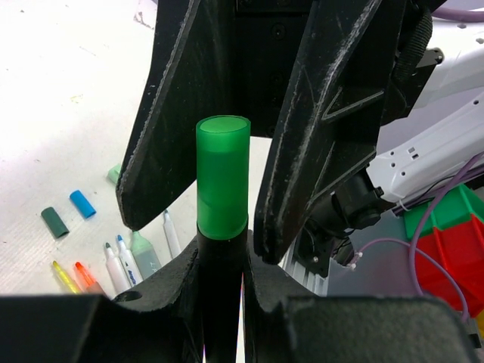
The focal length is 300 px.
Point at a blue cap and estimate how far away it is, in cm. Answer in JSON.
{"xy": [84, 203], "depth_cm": 31.2}
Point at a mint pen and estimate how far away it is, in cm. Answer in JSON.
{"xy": [143, 253], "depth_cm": 32.5}
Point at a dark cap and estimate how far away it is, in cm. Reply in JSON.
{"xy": [54, 221], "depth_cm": 28.5}
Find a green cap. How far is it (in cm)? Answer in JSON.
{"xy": [223, 178], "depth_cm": 8.0}
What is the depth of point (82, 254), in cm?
29.2
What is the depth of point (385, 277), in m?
0.599
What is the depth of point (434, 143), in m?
0.371
